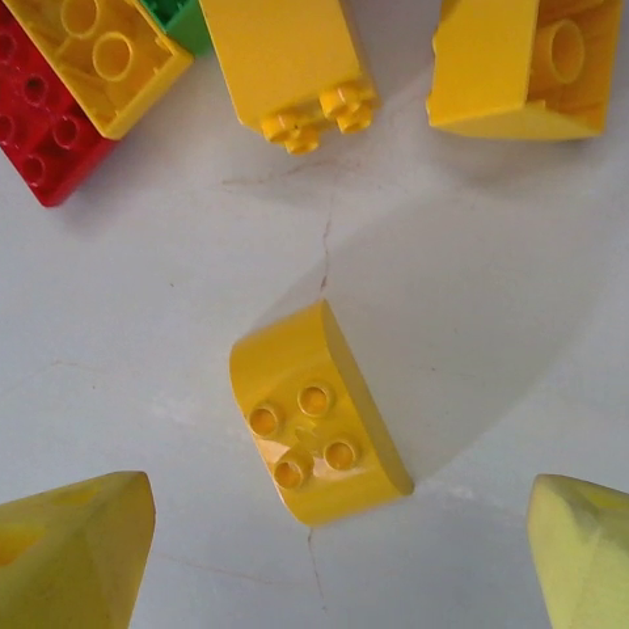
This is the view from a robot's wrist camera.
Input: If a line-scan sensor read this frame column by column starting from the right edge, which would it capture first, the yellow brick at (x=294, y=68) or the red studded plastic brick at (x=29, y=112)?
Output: the yellow brick
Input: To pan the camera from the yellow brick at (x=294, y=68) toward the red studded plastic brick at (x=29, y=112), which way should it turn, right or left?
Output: left
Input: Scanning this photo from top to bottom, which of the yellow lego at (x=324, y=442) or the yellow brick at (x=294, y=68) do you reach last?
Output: the yellow lego
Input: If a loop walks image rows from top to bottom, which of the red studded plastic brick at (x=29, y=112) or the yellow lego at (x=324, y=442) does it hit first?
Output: the red studded plastic brick
